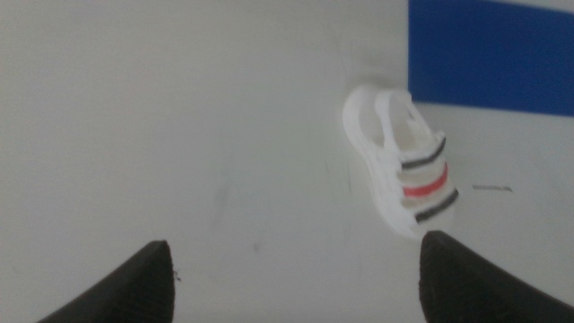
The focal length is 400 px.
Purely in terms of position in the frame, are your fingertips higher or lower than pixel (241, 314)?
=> The fingertips are higher in the frame.
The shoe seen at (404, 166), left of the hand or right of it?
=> Right for the shoe seen at (404, 166).
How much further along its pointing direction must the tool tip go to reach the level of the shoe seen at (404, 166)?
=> 164 millimetres ahead.
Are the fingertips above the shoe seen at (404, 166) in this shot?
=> No.
